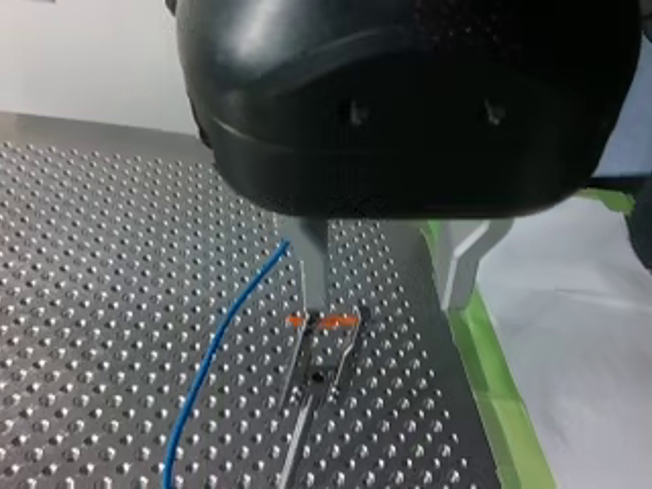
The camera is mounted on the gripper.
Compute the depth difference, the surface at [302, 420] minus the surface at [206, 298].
Depth difference is -18.8 centimetres.
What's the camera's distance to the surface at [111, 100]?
It's 105.9 centimetres away.
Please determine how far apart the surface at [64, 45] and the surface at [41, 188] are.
The distance is about 56.2 centimetres.
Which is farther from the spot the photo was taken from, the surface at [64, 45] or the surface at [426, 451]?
I'd go with the surface at [64, 45].
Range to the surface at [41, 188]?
Somewhere near 57.2 centimetres.
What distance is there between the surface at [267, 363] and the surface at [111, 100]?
My estimate is 75.7 centimetres.
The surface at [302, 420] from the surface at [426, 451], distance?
Straight line: 14.6 centimetres.
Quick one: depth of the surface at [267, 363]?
45.5 centimetres or so.
